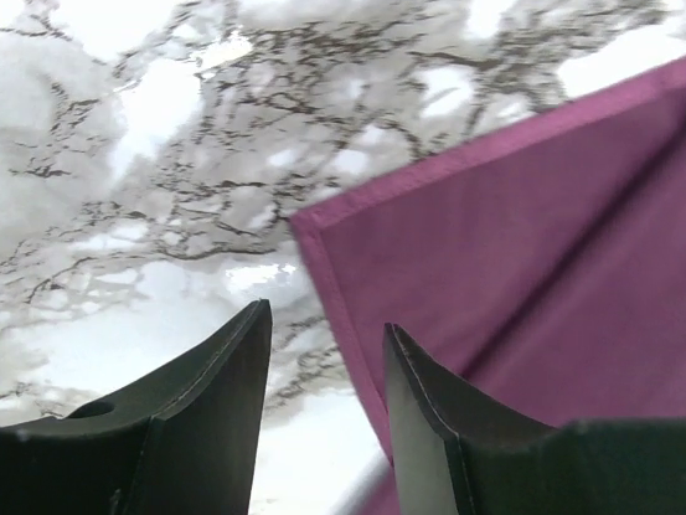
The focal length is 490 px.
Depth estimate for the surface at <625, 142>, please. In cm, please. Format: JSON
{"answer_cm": 15.9}
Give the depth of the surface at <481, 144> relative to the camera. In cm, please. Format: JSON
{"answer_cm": 15.8}
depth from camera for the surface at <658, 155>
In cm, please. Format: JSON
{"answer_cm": 16.3}
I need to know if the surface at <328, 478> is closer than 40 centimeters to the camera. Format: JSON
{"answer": true}
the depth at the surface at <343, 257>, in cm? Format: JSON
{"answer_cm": 17.1}
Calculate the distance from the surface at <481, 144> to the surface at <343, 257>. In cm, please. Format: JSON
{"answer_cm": 5.9}
